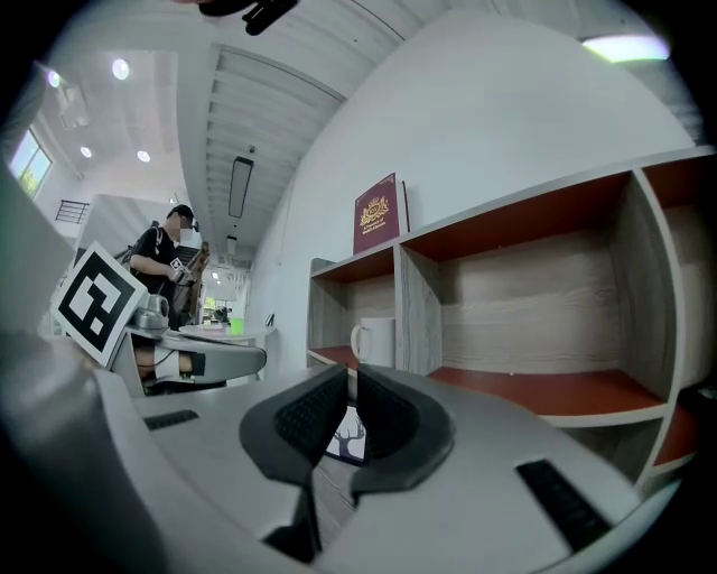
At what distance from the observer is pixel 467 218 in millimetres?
162

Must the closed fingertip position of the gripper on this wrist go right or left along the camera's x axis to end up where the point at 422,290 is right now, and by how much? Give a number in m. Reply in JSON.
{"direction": "right", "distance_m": 0.115}

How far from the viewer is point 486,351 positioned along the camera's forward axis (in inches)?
8.80

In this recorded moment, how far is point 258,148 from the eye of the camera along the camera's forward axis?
1.445 m

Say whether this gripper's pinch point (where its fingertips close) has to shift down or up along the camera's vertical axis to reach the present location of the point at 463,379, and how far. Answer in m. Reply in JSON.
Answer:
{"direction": "down", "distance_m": 0.091}

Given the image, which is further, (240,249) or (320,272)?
(240,249)

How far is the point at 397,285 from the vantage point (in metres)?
0.233

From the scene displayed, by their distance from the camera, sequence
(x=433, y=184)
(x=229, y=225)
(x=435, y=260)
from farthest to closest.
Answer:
1. (x=229, y=225)
2. (x=433, y=184)
3. (x=435, y=260)

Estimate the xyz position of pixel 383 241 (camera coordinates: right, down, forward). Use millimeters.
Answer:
(60, -90, 361)

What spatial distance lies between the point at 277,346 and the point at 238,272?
3.876 m

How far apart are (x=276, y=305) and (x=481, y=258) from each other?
138.6 cm

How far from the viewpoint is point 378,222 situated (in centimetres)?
38.4

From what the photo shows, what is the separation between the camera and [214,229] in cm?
297.3

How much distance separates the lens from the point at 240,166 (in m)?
1.295

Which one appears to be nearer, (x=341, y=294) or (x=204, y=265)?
(x=341, y=294)

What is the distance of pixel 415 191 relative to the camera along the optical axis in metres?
0.386

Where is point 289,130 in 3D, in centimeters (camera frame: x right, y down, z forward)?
(-67.5, -153.9, 130.2)

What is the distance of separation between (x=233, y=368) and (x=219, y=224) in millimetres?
4048

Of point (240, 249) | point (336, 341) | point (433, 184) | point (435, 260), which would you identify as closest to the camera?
point (435, 260)

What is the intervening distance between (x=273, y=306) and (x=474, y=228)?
4.895 feet

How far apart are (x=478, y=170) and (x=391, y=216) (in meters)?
0.209

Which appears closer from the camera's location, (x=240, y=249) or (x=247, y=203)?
(x=247, y=203)

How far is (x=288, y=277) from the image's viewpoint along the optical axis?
1.124m

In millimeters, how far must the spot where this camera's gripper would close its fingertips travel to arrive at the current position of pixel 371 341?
181

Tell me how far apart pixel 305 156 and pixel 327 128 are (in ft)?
1.686

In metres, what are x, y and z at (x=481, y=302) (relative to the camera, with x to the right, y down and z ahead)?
(0.209, 0.033, 0.246)

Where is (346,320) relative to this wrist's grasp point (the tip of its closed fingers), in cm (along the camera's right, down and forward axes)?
(-2.4, 6.6, 42.0)
